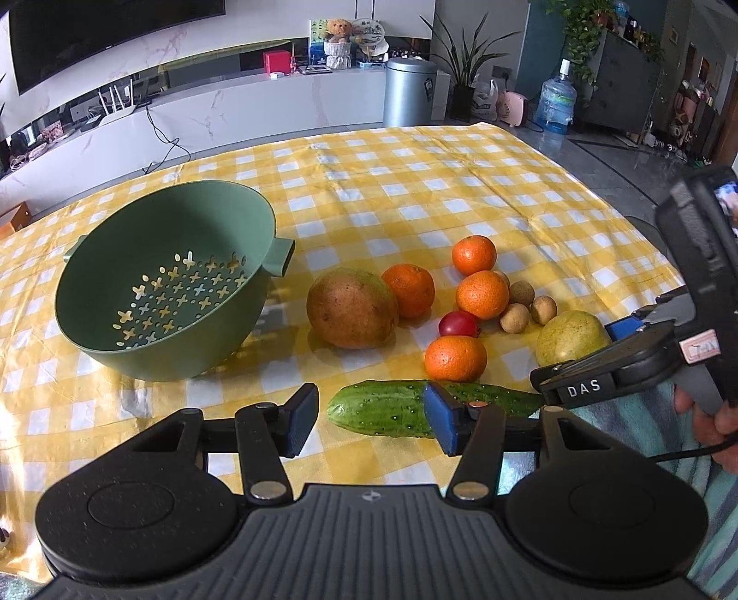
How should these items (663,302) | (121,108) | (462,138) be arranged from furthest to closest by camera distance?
(121,108), (462,138), (663,302)

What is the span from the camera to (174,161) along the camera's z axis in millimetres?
1381

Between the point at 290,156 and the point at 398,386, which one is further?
the point at 290,156

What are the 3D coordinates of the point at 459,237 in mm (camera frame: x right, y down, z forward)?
(100, -80, 374)

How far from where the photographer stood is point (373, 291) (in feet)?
0.787

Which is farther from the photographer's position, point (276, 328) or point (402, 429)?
point (276, 328)

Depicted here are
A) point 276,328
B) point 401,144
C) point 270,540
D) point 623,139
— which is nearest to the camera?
point 270,540

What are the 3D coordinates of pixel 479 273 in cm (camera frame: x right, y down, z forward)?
(9.1, -2.9, 28.0)

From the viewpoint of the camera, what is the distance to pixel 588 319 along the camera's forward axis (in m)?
0.221

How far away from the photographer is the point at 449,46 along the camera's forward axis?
1625mm

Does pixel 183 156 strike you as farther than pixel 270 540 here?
Yes

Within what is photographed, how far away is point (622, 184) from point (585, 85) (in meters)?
1.004

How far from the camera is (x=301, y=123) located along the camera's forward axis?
156.5 cm

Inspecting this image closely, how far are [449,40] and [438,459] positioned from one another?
2270 mm

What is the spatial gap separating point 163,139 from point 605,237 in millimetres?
1776

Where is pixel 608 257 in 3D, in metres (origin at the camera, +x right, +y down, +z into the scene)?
(0.311, -0.067, 0.370)

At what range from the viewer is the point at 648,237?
0.628 meters

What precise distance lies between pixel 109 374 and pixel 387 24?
2.119 meters

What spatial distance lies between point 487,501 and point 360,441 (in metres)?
0.176

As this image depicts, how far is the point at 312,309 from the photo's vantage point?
243mm

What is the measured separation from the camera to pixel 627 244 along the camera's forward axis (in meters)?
0.404

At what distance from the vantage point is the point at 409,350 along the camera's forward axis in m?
0.273

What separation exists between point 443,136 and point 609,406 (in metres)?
0.575
